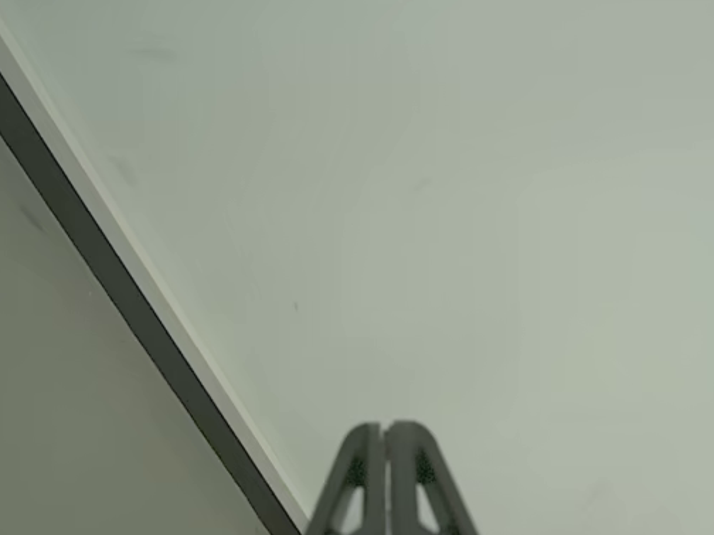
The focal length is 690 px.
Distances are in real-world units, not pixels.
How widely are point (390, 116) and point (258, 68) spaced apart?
126mm

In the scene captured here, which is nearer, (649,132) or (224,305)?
(649,132)

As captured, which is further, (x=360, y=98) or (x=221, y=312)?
(x=221, y=312)

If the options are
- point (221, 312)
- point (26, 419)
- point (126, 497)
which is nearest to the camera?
point (26, 419)

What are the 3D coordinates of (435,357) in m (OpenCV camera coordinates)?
(0.087, 0.098, 0.757)

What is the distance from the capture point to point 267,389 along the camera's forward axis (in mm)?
812

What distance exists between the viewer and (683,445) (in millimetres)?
750

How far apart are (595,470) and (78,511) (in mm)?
567

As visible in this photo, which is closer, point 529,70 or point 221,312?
point 529,70

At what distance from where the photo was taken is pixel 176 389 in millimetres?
824

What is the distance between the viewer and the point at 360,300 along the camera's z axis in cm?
74.5

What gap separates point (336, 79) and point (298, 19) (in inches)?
2.31

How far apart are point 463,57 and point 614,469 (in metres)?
0.48

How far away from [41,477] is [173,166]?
0.33 m

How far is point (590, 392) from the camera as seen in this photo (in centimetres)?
74.3

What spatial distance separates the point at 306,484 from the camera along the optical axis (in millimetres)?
858

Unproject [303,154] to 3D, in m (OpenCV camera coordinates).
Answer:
(-0.050, -0.105, 0.693)

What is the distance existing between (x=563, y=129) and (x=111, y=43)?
0.42 meters

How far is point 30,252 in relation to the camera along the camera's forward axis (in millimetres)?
711

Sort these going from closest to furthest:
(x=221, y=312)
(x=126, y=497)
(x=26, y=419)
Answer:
1. (x=26, y=419)
2. (x=126, y=497)
3. (x=221, y=312)

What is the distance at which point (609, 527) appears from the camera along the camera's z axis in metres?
0.81

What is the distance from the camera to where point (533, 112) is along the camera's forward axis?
64.2 cm

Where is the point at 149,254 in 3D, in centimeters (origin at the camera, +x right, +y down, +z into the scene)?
(-22.2, -1.3, 76.2)
